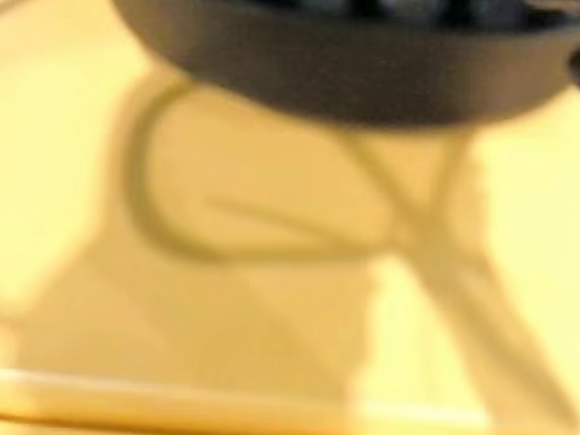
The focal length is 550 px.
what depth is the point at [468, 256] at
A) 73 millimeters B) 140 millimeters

B

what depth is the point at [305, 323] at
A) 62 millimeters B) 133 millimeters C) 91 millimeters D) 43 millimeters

B

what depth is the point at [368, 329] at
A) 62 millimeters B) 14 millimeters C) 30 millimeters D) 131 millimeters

D

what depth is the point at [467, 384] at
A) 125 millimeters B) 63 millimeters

A

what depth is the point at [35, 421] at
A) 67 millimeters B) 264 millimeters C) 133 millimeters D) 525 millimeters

C

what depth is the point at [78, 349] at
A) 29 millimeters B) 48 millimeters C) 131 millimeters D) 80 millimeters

C

